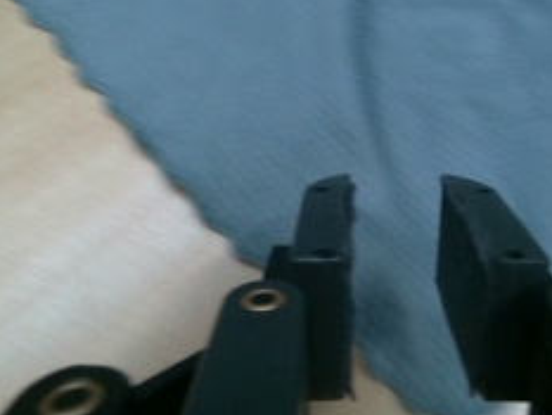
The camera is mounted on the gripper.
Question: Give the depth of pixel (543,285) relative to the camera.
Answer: ~70 mm.

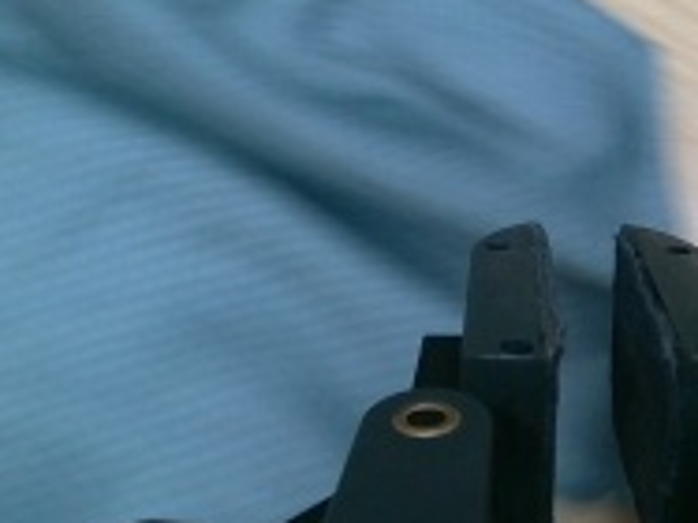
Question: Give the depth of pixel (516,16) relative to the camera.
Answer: ~170 mm.

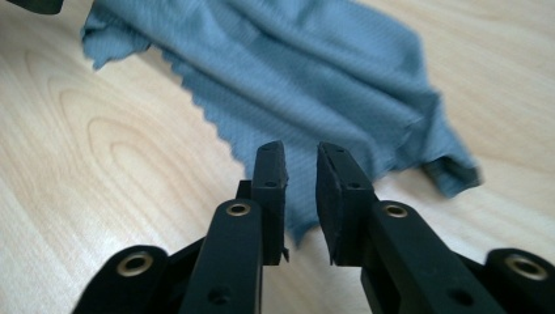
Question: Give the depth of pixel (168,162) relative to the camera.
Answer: ~138 mm.

